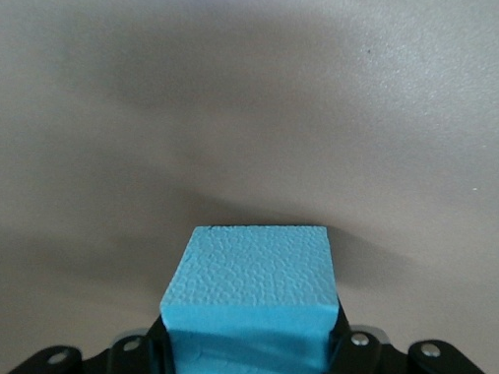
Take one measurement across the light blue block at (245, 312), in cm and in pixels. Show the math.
Physical size ≈ 5.7 cm
Opposite edges: (161, 312), (338, 312)
Apparent size = 338 − 161 = 177 px
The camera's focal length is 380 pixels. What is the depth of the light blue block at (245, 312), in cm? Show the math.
Distance from the camera = focal length × physical size / apparent size = 380 × 5.7 / 177 = 12.2 cm
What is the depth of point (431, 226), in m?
0.171
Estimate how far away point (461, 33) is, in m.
0.147
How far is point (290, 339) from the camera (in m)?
0.124
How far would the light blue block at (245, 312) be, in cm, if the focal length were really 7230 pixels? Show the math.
Distance from the camera = focal length × physical size / apparent size = 7230 × 5.7 / 177 = 232.8 cm
